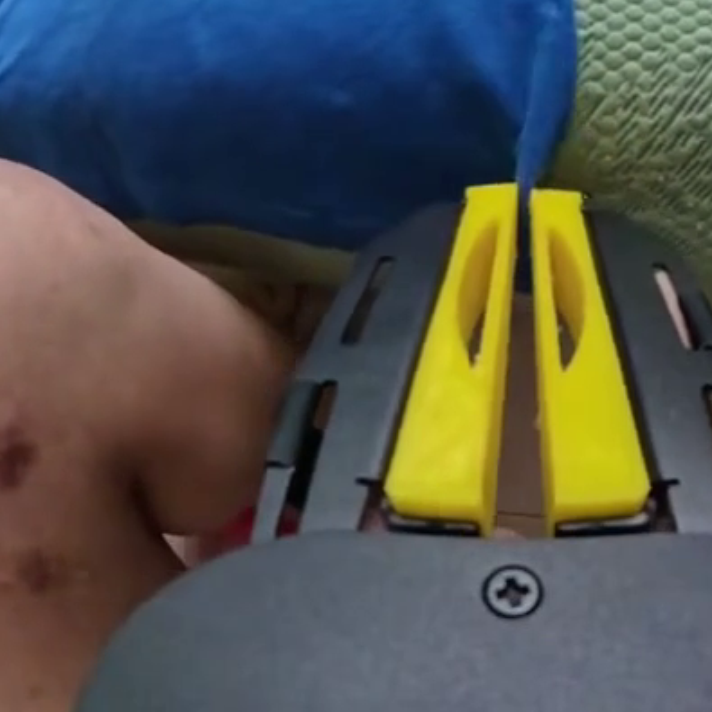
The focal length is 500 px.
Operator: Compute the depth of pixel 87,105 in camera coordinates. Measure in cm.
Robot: 24.2 cm
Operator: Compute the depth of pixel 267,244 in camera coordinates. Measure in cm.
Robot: 26.4 cm
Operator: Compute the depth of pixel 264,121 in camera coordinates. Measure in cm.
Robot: 20.0 cm
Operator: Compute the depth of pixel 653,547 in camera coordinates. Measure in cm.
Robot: 4.9 cm
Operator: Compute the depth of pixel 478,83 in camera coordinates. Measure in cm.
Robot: 15.1 cm
